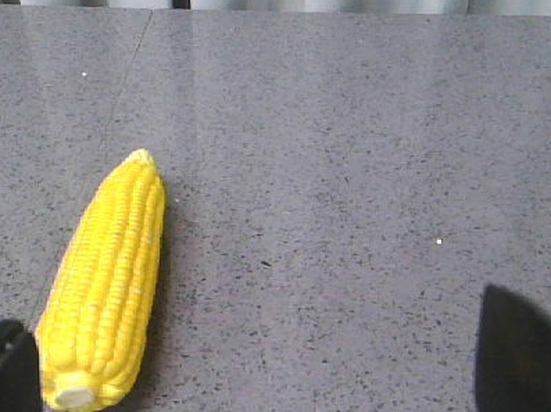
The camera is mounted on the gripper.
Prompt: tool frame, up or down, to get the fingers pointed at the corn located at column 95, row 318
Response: down

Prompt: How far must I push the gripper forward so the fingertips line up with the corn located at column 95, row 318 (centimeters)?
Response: 16.0 cm

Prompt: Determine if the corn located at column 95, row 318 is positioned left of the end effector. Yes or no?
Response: yes

